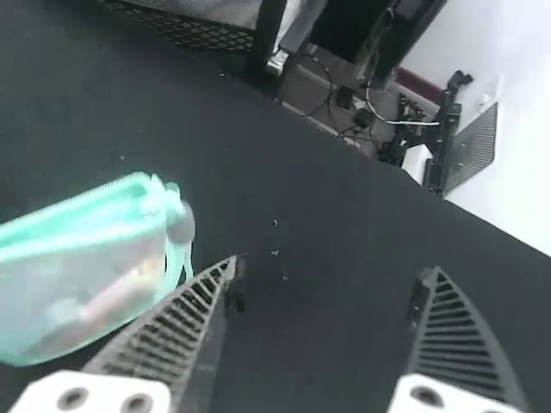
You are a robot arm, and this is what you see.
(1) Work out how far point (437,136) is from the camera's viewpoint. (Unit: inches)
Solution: Close to 51.1 in.
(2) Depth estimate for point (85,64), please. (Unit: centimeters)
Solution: 46.8 cm or so.
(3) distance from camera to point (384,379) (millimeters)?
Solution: 389 mm, roughly.
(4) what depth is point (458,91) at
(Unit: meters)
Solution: It's 1.461 m away.
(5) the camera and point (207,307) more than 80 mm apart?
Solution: yes
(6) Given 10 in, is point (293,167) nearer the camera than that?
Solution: no
